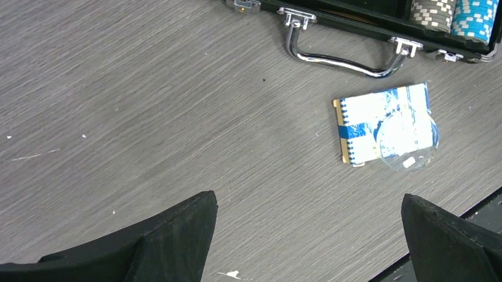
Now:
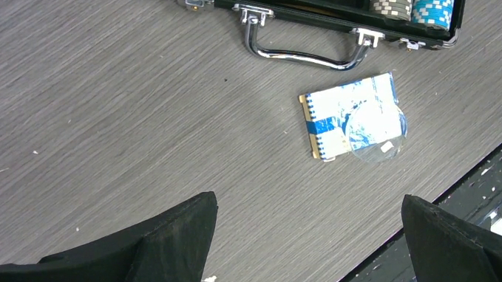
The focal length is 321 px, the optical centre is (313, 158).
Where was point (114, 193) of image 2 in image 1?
[151, 180]
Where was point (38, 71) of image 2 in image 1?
[94, 61]
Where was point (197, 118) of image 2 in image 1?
[234, 115]
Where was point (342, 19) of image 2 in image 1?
[382, 27]
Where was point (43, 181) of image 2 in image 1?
[87, 164]
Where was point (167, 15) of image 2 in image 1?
[215, 16]
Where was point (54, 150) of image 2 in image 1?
[100, 135]
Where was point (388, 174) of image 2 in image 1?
[415, 185]
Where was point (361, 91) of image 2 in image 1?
[394, 100]
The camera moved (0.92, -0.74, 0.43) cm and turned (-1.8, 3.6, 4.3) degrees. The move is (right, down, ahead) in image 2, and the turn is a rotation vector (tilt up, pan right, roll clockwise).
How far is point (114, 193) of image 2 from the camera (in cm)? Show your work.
Same point in image 1: (151, 180)
Lens distortion: small
With the camera's turn undone = (151, 180) rotated by (1.8, -3.6, -4.3) degrees = (127, 184)
Parallax in x = 127 - 114 = 13 px
Pixels from centre = 127 - 313 = -186 px
Depth = (focal length · move right - pixels from centre · move ahead) / parallax = (321 · 0.92 - (-186) · 0.43) / 13 = (295.32 - (-79.98)) / 13 = 375.3 / 13 = 28.9 cm
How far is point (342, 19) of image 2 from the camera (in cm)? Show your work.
Same point in image 1: (382, 27)
Lens distortion: small
With the camera's turn undone = (382, 27) rotated by (1.8, -3.6, -4.3) degrees = (352, 12)
Parallax in x = 352 - 342 = 10 px
Pixels from centre = 352 - 313 = 39 px
Depth = (focal length · move right - pixels from centre · move ahead) / parallax = (321 · 0.92 - 39 · 0.43) / 10 = (295.32 - 16.77) / 10 = 278.55 / 10 = 27.9 cm
